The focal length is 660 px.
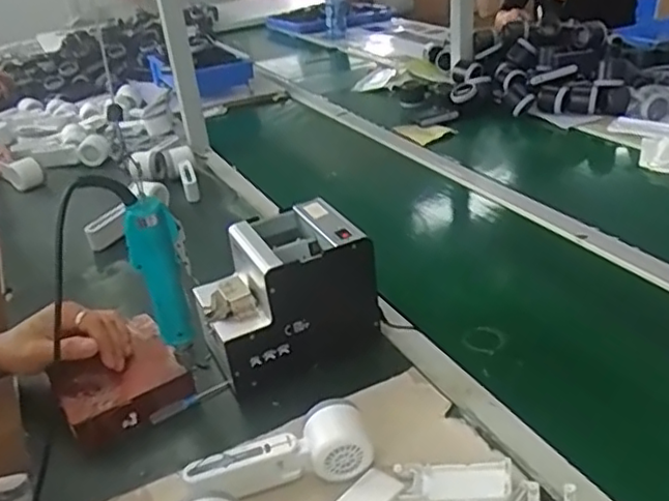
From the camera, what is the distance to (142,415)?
0.698 m

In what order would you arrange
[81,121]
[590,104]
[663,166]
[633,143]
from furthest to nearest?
[81,121], [590,104], [633,143], [663,166]

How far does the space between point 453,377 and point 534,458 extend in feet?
0.400

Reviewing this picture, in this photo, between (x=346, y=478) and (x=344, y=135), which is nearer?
(x=346, y=478)

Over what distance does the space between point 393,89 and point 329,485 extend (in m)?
1.294

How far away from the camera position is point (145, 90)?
180.9 centimetres

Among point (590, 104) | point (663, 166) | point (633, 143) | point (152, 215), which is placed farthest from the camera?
point (590, 104)

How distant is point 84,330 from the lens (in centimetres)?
70.9

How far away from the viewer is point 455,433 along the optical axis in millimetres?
647

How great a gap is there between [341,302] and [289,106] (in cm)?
115.0

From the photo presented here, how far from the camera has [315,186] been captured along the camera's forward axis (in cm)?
188.8

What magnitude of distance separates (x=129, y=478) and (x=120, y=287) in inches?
15.68

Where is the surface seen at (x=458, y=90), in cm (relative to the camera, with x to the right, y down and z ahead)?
(27.9, -36.1, 149.5)

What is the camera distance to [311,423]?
0.615 metres

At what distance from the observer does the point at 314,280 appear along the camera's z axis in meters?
0.702

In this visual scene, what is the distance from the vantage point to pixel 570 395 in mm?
721

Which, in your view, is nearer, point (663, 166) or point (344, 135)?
point (663, 166)

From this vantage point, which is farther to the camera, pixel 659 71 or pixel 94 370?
pixel 659 71

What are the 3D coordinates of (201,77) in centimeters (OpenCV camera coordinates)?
(-31.7, -41.3, 157.7)

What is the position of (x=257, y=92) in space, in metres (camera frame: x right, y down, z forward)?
(-0.208, -0.425, 1.784)

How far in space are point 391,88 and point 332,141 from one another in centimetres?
22.8

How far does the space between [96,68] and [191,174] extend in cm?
106.1

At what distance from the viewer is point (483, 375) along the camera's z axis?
0.726 meters
